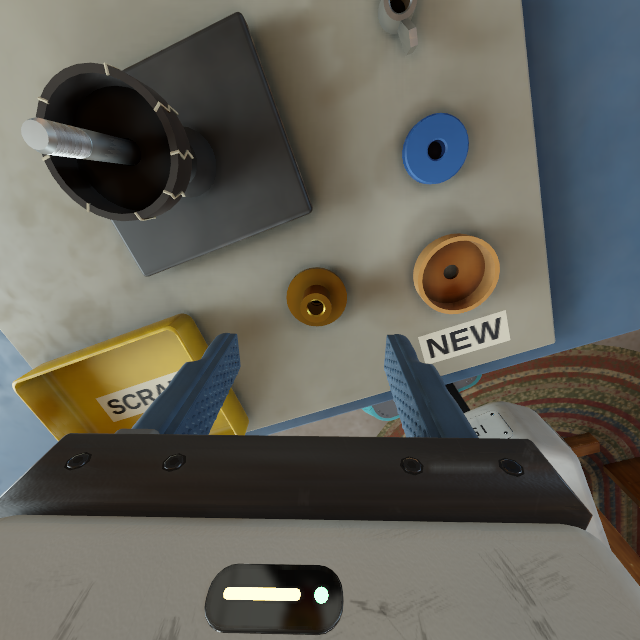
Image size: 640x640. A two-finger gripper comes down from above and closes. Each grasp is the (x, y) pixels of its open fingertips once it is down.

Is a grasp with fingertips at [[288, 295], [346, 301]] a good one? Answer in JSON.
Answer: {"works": true}

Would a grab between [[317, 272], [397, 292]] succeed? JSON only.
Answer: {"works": false, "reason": "finger_hits_object"}

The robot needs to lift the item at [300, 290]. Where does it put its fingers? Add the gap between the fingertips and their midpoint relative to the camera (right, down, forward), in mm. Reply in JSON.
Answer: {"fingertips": [[277, 290], [358, 301]], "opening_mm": 62, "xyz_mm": [-1, -18, 240]}

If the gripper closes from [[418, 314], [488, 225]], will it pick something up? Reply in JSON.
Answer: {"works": true}

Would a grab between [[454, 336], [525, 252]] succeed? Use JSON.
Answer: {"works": false, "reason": "slips"}

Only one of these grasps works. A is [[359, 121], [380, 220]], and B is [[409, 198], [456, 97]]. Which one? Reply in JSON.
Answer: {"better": "B", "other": "misses"}

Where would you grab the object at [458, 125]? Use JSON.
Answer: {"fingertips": [[422, 97], [441, 199]]}

